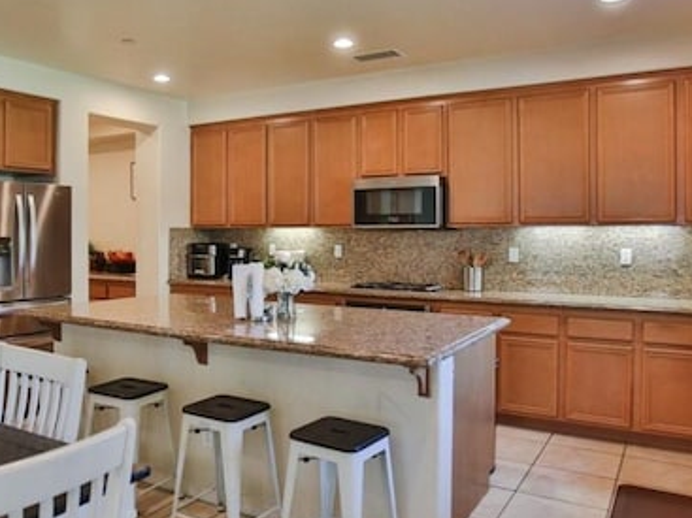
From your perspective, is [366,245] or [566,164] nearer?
[566,164]

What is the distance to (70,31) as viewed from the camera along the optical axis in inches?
156

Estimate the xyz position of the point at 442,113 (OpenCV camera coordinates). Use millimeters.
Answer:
(707, -1092, 5096)

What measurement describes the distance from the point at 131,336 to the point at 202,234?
123 inches

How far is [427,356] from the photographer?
7.76 ft

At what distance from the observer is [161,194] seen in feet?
19.4

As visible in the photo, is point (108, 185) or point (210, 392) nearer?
point (210, 392)

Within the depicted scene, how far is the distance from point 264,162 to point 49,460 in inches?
195

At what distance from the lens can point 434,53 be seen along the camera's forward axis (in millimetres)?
4729

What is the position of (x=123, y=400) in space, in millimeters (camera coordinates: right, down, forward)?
(-1003, 637, 2886)

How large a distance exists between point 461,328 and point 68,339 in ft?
7.11

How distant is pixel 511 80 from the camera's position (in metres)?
4.86

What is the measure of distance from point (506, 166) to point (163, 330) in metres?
2.96

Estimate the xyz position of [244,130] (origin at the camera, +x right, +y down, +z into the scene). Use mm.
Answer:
(-929, -1158, 5924)

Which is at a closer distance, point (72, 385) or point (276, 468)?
point (72, 385)

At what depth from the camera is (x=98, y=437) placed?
1.13 meters

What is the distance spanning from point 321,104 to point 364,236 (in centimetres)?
118

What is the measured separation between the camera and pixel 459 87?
16.5 ft

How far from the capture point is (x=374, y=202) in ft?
17.4

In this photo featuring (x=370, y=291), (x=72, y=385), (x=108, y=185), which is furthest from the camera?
(x=108, y=185)

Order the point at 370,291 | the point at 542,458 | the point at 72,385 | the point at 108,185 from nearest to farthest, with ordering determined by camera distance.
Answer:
the point at 72,385
the point at 542,458
the point at 370,291
the point at 108,185

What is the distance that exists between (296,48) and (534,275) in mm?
2398

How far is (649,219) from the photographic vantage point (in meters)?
4.50
